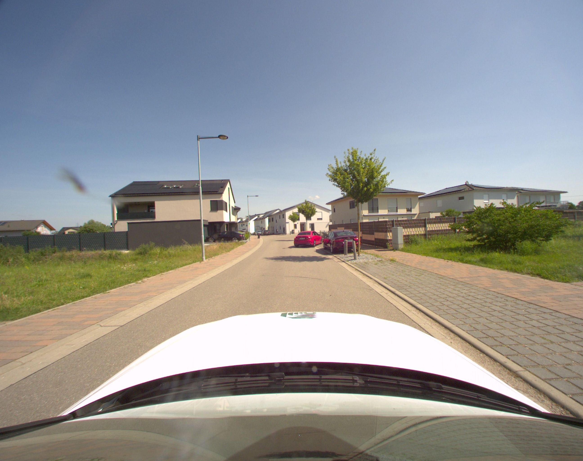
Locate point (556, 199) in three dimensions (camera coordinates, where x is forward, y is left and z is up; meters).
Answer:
(40.45, -48.45, 5.44)

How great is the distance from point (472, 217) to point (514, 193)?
35.2 metres

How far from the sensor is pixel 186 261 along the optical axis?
35.6ft

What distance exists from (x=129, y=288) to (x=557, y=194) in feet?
209

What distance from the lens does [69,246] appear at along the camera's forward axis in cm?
2440

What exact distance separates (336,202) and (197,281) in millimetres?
33672

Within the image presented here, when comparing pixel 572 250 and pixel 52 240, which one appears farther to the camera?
pixel 52 240

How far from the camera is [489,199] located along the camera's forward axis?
109 ft

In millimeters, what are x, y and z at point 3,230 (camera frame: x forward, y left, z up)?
(63758, 85328, -472)

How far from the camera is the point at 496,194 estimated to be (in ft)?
110

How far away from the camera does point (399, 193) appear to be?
31.4 metres

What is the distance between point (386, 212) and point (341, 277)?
27.7 m

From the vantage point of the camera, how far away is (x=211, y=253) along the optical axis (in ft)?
44.2

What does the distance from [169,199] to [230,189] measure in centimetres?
954

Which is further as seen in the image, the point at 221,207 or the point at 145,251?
the point at 221,207

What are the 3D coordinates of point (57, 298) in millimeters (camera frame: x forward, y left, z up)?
(4988, 5443, -1555)

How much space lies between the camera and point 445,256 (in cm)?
899

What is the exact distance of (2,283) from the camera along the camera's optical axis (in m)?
6.56

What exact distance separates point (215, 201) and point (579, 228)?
33524 mm

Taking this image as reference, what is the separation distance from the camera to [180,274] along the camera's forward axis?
7875 mm

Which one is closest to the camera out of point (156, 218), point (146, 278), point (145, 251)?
point (146, 278)

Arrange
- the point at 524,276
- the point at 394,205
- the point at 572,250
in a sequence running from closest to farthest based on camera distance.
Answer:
the point at 524,276
the point at 572,250
the point at 394,205

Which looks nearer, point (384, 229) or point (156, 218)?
point (384, 229)
